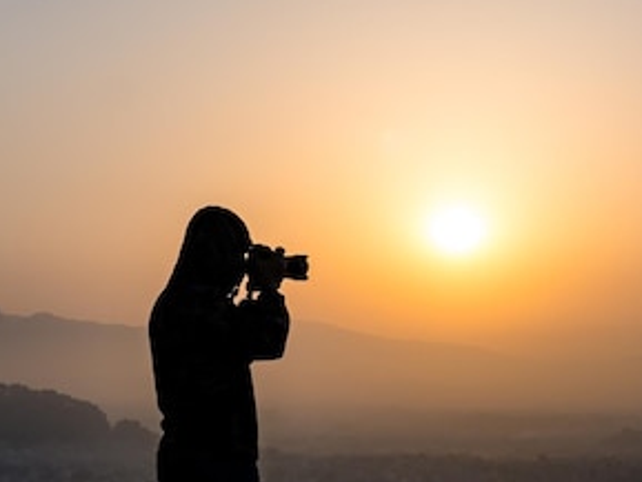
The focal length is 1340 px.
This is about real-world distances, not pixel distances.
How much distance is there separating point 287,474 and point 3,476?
12583 millimetres

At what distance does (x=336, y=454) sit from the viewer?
72914mm

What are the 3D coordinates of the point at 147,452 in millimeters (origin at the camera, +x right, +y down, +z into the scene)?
(-10208, 12499, 80733)

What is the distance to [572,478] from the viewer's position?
200 ft

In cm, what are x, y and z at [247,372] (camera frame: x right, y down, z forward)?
(-28, 51, 530)

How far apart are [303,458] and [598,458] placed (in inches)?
728

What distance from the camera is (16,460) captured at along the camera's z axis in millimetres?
70792

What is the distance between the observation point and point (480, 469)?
219 feet

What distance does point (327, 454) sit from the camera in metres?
73.0

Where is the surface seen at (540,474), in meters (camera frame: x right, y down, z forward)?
(10.67, 11.33, 64.59)

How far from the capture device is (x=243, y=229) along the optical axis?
546cm

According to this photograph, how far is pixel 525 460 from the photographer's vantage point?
7639cm

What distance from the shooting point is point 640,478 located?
195 feet

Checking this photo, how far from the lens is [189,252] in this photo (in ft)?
17.8
